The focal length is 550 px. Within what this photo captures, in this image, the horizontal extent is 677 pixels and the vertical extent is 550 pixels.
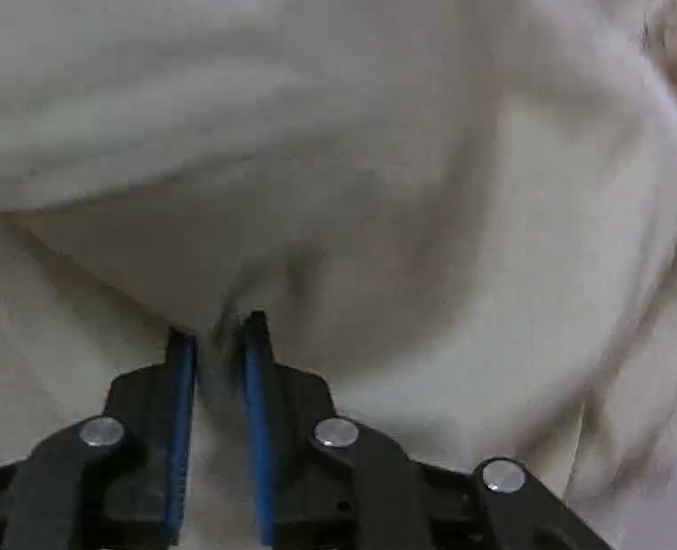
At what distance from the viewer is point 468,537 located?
0.250 feet

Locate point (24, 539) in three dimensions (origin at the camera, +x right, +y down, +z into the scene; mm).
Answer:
(-36, 35, 55)

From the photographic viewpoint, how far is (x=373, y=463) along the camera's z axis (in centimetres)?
7.9

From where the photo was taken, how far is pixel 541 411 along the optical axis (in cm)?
16.9

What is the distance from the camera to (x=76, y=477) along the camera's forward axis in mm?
67

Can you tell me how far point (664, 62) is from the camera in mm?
401

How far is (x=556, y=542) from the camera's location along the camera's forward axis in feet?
0.217

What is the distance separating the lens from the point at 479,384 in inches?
6.60

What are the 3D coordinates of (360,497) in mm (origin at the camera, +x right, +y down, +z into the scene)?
(4, 31, 72)

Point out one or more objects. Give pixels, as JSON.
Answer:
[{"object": "hood", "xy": [143, 28]}]

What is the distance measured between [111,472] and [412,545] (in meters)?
0.045

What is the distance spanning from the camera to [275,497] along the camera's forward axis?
7.5 centimetres
